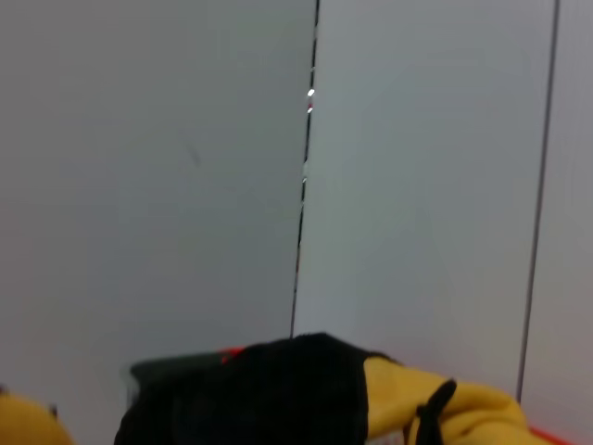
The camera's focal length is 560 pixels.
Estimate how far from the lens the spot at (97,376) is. Approximately 0.717m.
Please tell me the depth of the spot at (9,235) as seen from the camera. 0.653m, roughly.
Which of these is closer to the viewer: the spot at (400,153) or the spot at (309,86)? The spot at (400,153), it seems.
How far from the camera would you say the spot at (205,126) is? It's roughly 0.746m from the lens.
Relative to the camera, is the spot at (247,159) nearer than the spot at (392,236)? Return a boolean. False
